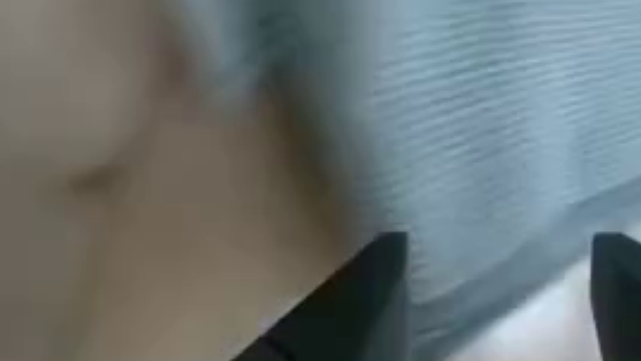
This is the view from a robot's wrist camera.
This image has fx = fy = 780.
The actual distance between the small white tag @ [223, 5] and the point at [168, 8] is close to 0.8 centimetres.
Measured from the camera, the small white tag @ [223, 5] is 11.2 centimetres away.
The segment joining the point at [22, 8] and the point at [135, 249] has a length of 3.4 centimetres.
